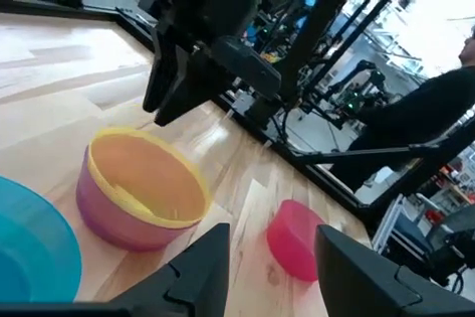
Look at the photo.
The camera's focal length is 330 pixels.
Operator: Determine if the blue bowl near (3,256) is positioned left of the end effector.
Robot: yes
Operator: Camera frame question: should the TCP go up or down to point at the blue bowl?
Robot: down
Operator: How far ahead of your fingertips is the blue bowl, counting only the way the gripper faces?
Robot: 8.5 cm
